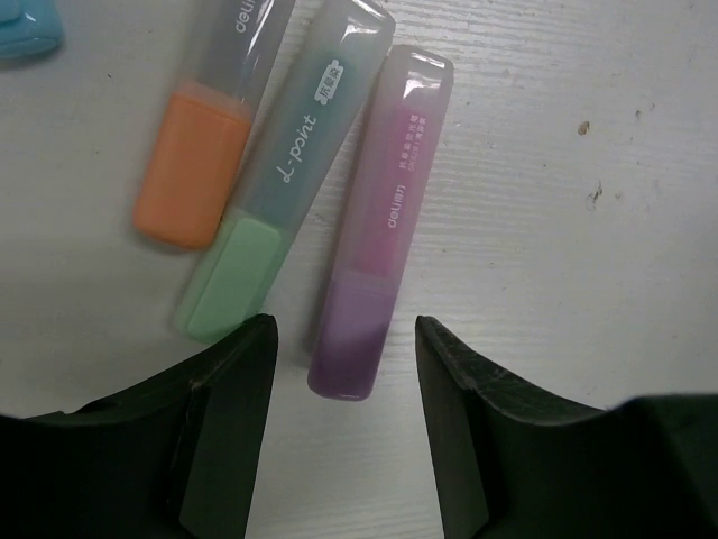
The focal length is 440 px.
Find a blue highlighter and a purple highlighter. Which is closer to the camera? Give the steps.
Blue highlighter: at (27, 27), depth: about 11.1 cm
Purple highlighter: at (376, 225), depth: about 14.5 cm
Depths: 11.1 < 14.5
Answer: blue highlighter
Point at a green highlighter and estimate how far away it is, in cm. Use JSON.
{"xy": [275, 191], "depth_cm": 13.5}
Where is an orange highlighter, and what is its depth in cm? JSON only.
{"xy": [196, 157], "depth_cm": 12.5}
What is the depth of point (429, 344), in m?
0.118
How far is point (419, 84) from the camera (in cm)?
14.4
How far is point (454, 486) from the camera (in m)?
0.088
